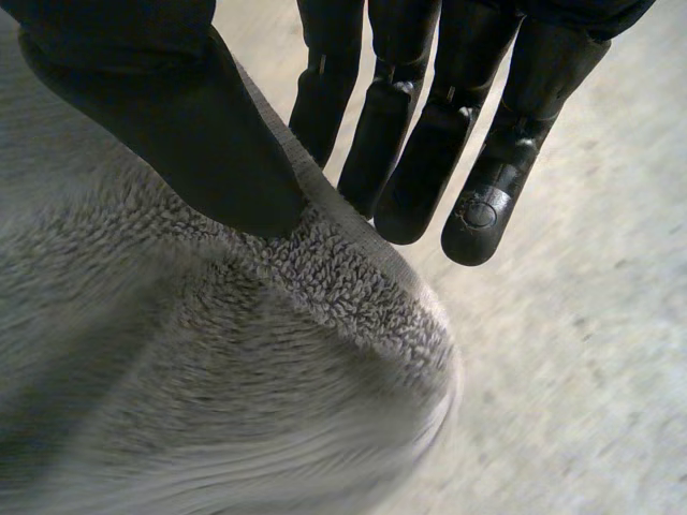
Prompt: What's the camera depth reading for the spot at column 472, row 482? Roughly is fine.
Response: 21 inches

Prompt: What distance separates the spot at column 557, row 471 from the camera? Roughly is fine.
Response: 21 inches

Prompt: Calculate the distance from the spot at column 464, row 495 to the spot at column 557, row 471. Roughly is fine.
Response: 5 inches

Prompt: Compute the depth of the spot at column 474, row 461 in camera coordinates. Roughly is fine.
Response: 21 inches

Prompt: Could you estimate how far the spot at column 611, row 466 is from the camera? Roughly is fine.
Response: 21 inches

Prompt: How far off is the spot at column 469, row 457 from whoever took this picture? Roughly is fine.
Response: 21 inches

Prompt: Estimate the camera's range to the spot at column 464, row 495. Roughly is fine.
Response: 21 inches

